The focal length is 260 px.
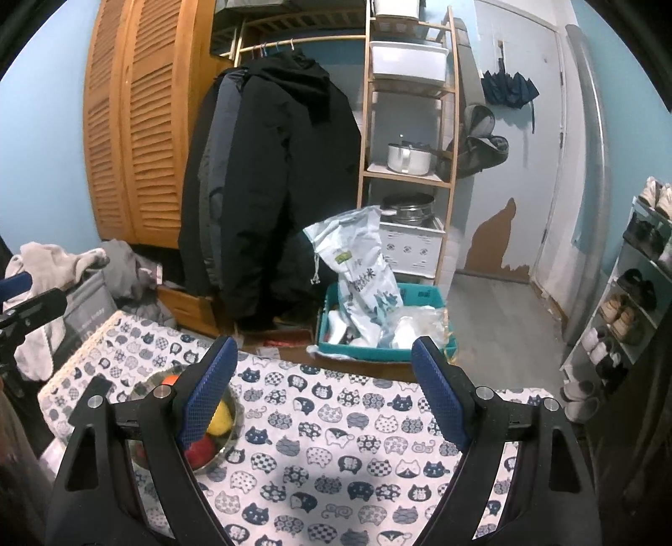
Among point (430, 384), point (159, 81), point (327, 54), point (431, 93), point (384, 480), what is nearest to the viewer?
point (430, 384)

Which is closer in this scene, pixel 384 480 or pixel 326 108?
pixel 384 480

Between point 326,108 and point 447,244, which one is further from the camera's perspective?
point 447,244

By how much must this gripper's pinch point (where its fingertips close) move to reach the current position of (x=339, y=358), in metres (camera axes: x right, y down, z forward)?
(0.035, 0.170, 0.468)

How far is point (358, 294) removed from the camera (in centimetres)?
63.7

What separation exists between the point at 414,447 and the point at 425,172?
765 mm

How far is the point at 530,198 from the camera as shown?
4.047 ft

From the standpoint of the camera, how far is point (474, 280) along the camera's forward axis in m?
1.53

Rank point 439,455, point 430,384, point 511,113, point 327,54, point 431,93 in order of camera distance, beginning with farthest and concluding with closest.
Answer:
point 511,113
point 327,54
point 431,93
point 439,455
point 430,384

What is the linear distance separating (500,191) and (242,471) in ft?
5.77

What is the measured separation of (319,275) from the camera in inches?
27.97

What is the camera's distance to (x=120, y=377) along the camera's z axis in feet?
1.40

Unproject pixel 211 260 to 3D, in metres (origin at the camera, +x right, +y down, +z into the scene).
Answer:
(-0.328, -0.034, 0.702)

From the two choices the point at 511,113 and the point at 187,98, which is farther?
the point at 511,113

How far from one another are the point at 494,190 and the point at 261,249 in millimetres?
1435

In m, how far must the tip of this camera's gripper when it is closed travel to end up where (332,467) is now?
0.34

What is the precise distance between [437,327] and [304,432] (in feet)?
1.33

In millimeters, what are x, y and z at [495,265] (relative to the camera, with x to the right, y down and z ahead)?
(1178, -45, 1516)

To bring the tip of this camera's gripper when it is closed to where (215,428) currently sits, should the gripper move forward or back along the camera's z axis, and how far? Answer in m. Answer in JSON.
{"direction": "forward", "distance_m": 0.193}

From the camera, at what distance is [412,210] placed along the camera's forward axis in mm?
837

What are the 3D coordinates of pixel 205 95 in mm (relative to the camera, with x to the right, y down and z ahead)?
(-357, -527, 585)

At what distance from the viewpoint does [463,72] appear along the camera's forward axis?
56.4 centimetres

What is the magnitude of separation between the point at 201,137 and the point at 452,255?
110.3cm

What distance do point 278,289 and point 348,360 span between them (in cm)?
31.0

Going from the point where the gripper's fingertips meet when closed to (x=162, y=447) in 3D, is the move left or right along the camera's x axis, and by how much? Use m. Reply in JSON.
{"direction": "left", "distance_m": 0.044}

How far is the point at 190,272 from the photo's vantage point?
74.4 cm

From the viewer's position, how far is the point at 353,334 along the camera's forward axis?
67.4 centimetres
